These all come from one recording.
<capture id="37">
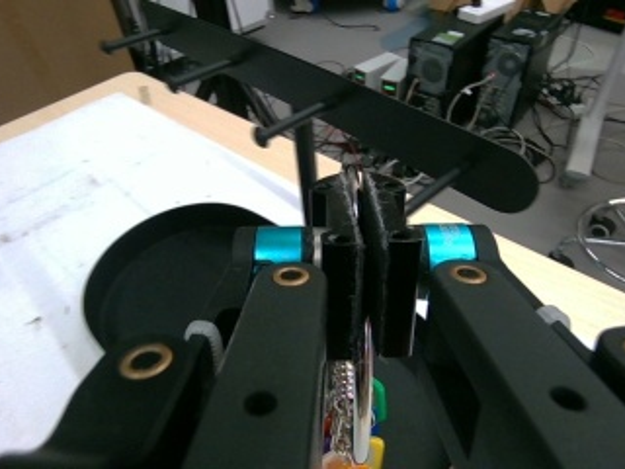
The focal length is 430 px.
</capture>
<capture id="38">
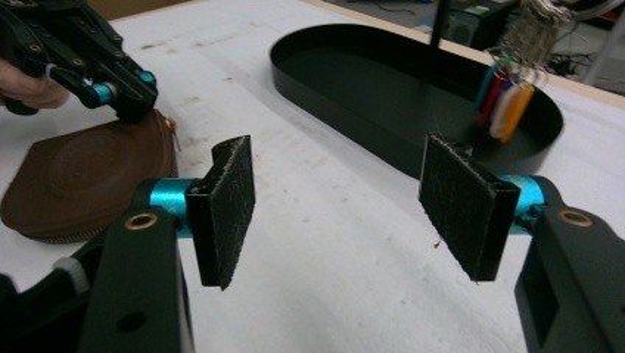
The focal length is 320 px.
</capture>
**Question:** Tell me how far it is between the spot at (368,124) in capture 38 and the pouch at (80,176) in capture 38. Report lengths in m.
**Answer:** 0.209 m

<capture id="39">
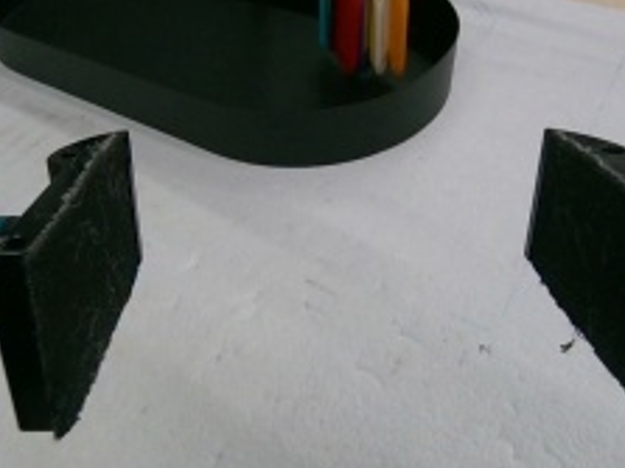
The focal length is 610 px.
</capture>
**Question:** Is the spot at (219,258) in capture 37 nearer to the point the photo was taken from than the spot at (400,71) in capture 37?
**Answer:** yes

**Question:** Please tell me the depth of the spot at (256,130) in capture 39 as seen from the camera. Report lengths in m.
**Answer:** 0.253 m

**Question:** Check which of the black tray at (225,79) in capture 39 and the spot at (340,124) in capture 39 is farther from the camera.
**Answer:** the black tray at (225,79) in capture 39

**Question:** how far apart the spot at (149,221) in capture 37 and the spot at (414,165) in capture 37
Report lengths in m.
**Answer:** 0.269 m

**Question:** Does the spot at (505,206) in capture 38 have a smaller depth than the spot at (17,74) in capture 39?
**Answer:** yes

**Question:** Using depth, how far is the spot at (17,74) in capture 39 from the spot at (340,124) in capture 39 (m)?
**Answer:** 0.199 m

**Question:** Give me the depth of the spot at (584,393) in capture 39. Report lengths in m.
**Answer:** 0.188 m

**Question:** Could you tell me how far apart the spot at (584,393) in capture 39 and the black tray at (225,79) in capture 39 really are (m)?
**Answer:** 0.222 m

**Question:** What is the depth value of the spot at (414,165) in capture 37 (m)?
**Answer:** 0.164 m

